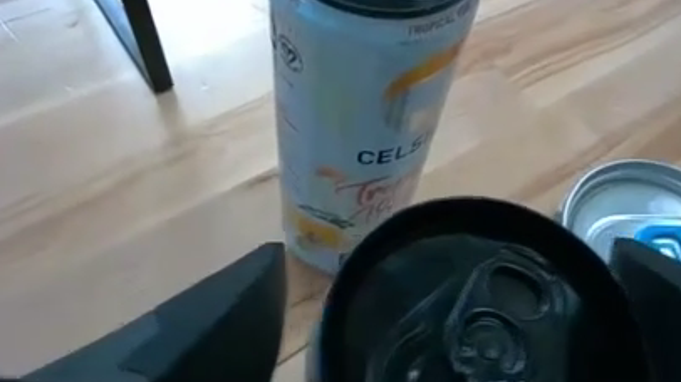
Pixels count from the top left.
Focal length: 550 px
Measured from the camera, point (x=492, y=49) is 34.1 cm away.
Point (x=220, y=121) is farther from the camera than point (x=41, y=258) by 4.5 cm.
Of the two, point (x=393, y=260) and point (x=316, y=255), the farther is point (x=316, y=255).
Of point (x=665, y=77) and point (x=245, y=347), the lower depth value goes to point (x=245, y=347).
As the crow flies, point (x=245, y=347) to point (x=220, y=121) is 22.7 cm.
